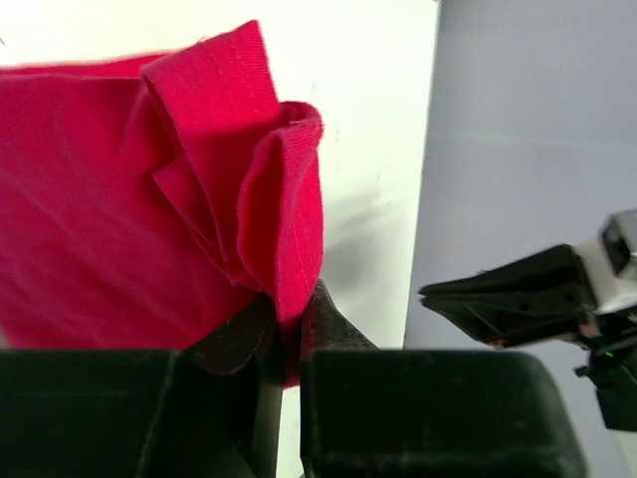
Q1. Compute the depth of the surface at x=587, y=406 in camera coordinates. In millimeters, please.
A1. 692

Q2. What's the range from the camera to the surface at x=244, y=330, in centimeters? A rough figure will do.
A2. 9

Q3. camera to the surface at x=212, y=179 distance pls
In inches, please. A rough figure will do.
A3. 5

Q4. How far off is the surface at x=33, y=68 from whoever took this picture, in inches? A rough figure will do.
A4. 8

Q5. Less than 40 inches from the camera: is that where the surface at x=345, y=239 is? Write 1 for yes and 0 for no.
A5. 1

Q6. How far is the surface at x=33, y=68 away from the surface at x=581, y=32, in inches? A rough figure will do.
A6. 27

